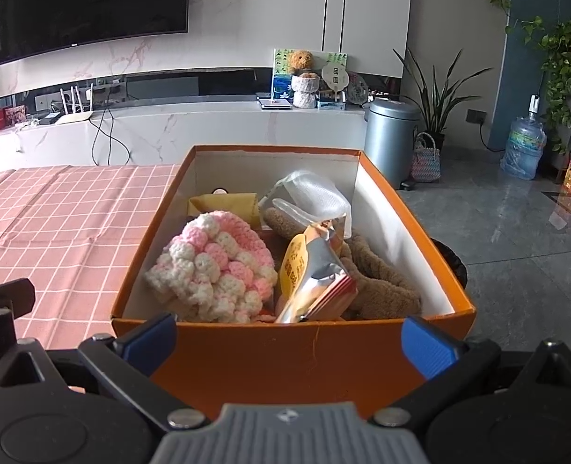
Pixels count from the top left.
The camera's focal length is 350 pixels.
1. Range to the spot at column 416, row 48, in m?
1.696 m
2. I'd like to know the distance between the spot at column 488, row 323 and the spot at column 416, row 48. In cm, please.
155.4 cm
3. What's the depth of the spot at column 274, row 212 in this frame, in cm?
35.1 cm
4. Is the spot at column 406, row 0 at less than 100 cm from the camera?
no
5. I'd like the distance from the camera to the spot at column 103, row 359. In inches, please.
3.3 in
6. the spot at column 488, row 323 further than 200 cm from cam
no
